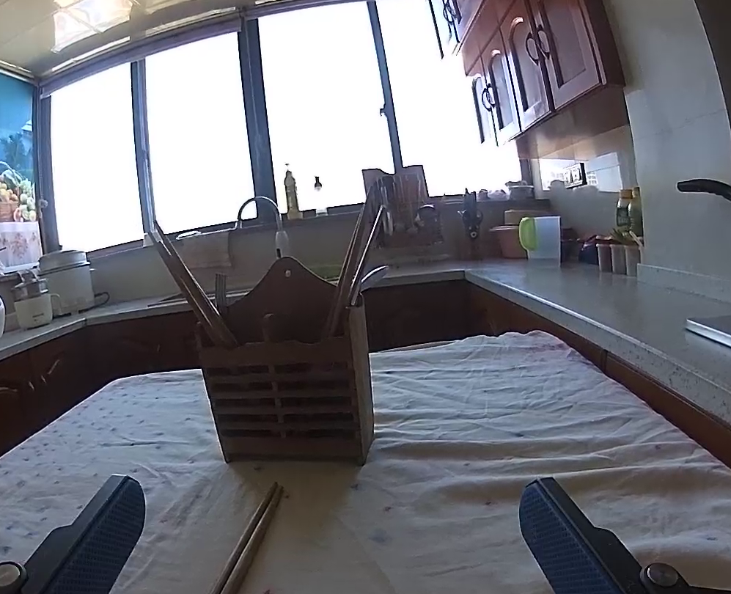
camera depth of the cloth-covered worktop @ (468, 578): 219 millimetres
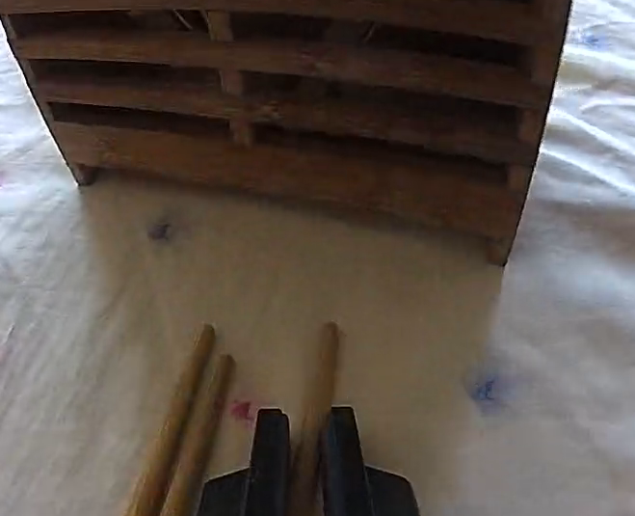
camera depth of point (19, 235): 171 millimetres
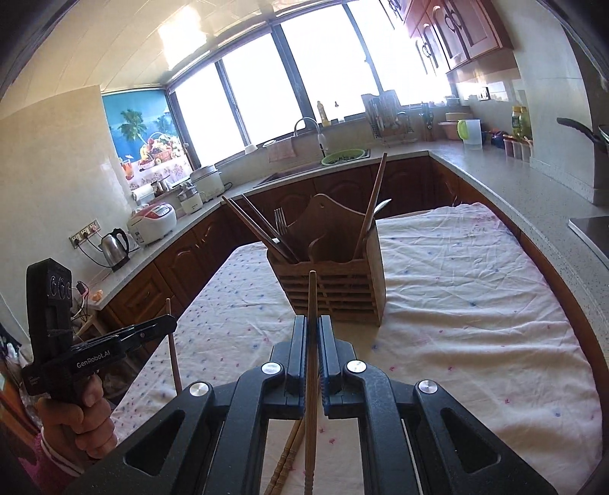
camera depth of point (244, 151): 2037 millimetres
